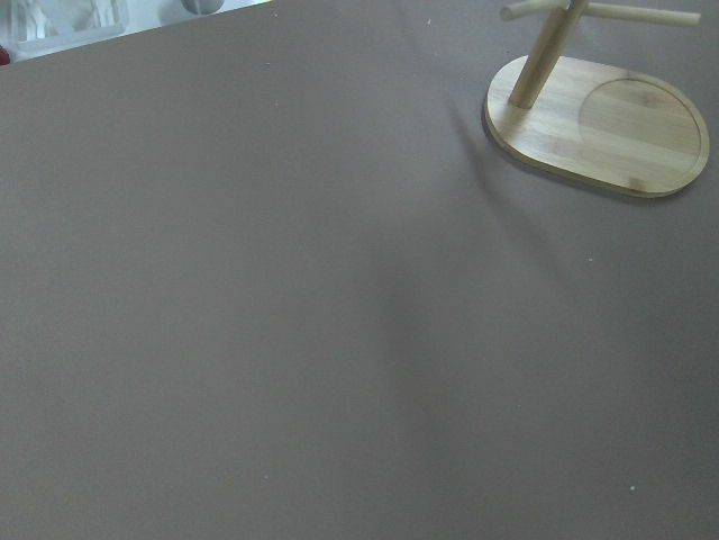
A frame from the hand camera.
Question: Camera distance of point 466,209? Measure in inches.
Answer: 18.8 inches

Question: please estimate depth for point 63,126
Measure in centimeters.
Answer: 49.1 centimeters

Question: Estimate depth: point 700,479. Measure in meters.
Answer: 0.407 meters

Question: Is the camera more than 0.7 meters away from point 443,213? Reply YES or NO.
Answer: NO

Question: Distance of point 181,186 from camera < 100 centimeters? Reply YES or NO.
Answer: YES

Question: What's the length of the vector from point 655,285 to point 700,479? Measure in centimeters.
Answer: 16.1 centimeters

